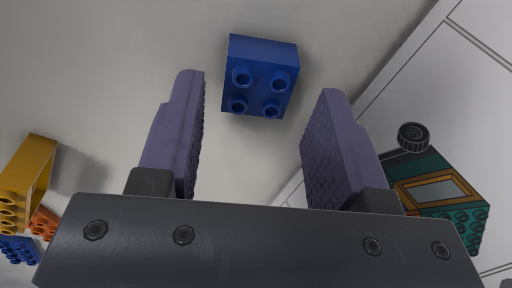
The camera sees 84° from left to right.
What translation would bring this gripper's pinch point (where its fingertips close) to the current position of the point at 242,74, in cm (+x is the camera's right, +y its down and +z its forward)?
(-0.7, -1.6, -0.7)

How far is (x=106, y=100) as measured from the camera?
15.9 cm

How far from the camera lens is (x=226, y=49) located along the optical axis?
13.6 centimetres

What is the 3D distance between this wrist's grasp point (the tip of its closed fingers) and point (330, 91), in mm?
33

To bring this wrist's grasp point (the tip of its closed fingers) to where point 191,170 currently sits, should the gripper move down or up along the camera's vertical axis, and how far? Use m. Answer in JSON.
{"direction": "down", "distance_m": 0.023}

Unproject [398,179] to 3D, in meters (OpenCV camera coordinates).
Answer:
(0.071, 0.018, 0.142)

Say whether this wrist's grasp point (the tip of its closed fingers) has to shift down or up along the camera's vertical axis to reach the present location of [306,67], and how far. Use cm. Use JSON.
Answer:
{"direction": "up", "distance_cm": 2.4}

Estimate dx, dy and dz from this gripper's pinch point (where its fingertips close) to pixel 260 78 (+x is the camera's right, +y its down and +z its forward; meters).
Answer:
(0.001, -0.015, -0.005)

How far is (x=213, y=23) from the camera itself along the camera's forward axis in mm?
127

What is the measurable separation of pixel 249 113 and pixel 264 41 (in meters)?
0.03

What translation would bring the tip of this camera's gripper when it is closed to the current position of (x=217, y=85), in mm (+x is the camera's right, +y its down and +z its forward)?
(-21, -17, 21)

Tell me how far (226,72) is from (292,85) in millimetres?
30

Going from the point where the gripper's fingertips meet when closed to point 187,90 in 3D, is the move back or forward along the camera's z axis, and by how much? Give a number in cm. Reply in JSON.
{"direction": "back", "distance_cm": 2.8}

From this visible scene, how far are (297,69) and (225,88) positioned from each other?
3.3 centimetres

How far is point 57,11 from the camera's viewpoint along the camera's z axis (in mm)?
122

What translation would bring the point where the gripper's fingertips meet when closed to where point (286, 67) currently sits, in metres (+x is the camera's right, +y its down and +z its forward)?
(0.012, -0.018, -0.009)

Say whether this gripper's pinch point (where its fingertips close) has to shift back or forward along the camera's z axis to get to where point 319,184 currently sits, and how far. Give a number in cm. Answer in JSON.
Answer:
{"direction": "back", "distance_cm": 2.0}

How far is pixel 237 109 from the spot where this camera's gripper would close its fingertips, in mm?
12

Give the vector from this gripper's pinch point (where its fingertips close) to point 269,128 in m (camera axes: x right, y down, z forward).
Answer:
(0.008, 0.005, 0.046)

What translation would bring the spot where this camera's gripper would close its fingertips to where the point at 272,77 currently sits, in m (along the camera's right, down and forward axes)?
(0.006, -0.014, -0.009)
